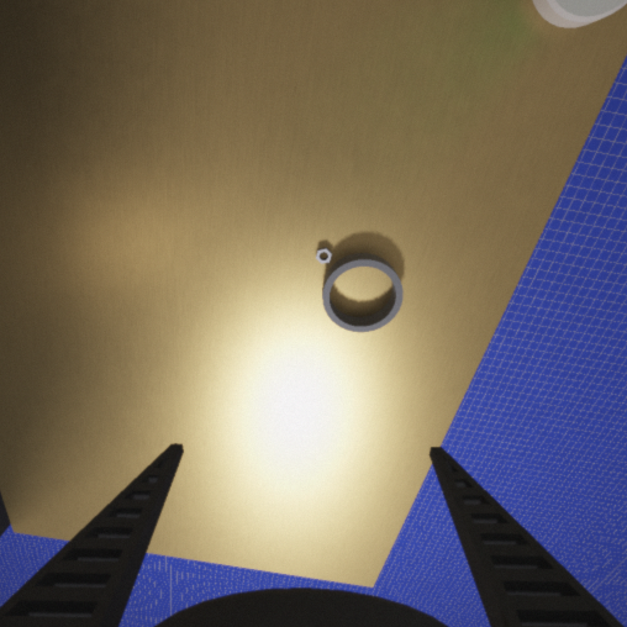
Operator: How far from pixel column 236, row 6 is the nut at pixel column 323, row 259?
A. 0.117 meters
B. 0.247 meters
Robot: B
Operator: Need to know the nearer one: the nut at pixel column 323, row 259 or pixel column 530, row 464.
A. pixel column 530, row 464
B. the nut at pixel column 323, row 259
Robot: B
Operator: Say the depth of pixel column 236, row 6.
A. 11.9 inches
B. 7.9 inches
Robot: A
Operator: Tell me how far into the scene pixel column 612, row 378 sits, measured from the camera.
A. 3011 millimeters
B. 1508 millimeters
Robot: B
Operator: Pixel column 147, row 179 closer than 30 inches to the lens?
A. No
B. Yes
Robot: B
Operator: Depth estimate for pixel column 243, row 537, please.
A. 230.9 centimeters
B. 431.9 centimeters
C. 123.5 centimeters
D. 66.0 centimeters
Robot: D
